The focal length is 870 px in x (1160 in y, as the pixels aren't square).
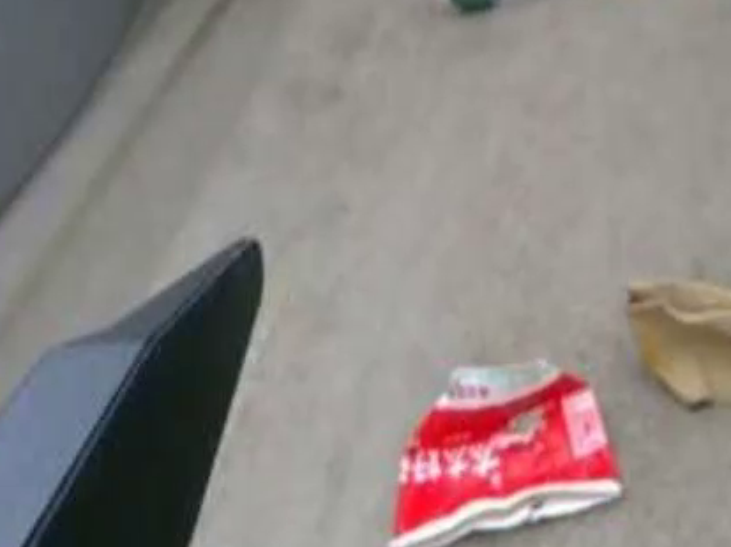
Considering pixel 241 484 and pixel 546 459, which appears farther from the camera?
pixel 241 484

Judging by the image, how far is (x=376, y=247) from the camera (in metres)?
0.898

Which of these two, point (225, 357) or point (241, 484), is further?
point (241, 484)

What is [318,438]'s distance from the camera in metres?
0.762

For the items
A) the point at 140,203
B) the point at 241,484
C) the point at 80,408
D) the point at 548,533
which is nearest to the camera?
the point at 80,408

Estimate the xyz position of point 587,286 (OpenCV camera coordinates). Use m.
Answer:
(0.193, 0.009, 0.745)

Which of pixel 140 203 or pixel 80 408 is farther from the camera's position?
pixel 140 203

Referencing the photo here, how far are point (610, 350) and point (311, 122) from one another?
53.7 centimetres

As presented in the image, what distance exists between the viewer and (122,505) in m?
0.093

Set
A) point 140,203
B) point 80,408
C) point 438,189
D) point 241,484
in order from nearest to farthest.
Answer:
point 80,408, point 241,484, point 438,189, point 140,203

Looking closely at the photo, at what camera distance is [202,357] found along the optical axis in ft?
0.365

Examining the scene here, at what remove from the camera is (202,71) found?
4.356 ft

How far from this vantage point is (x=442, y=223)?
2.897 feet

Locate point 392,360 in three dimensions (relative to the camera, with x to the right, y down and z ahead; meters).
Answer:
(0.027, 0.056, 0.784)

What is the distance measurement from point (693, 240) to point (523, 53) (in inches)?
14.42

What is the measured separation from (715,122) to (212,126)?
67.0 centimetres

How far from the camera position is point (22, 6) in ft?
4.278

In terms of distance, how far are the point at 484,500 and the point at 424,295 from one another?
224 mm

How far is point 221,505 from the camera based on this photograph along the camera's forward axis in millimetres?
757

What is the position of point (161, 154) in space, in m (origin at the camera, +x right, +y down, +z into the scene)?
(-0.259, -0.121, 1.206)

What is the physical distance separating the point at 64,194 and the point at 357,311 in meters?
0.550

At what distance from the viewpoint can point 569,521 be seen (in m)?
0.608

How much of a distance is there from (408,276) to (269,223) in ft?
0.707
